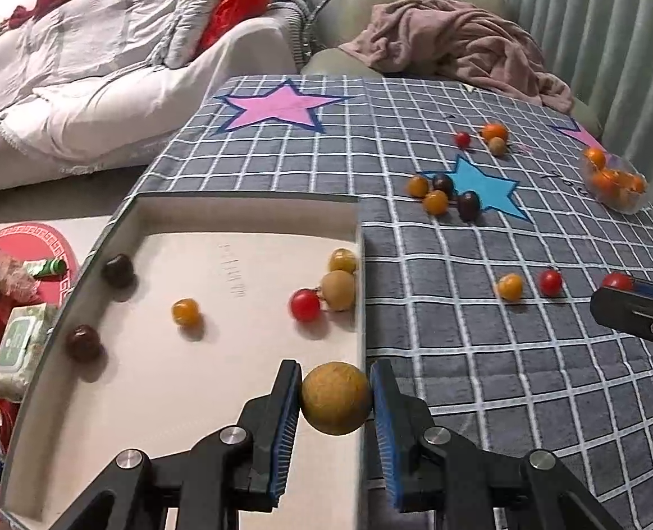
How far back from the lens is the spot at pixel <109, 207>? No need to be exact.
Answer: approximately 118 cm
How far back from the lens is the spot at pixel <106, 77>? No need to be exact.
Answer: approximately 107 cm
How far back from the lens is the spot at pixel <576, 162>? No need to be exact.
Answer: approximately 44 cm
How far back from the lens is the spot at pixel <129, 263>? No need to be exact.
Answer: approximately 25 cm
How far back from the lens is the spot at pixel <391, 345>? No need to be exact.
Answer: approximately 22 cm
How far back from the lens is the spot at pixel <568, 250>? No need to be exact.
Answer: approximately 29 cm
